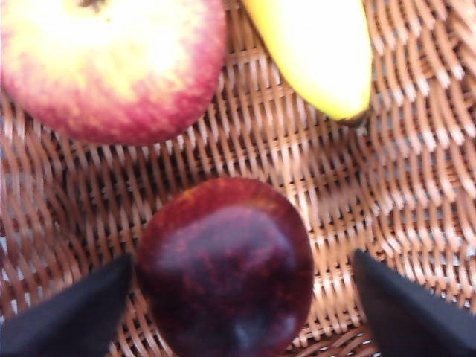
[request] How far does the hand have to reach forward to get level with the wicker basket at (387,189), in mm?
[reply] 36 millimetres from the fingertips.
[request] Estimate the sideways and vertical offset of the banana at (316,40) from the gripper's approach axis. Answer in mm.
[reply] Move the gripper 25 millimetres to the right and 75 millimetres up.
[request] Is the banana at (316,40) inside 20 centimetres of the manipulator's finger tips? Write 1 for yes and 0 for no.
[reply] 1
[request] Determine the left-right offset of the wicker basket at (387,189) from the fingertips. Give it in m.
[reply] 0.06 metres to the right, roughly.
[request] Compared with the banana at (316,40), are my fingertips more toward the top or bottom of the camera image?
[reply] The fingertips are closer to the bottom edge than the banana at (316,40).
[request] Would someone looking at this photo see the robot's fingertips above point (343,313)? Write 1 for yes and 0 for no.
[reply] 1.
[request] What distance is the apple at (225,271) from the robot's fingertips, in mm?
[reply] Estimated at 25 millimetres.
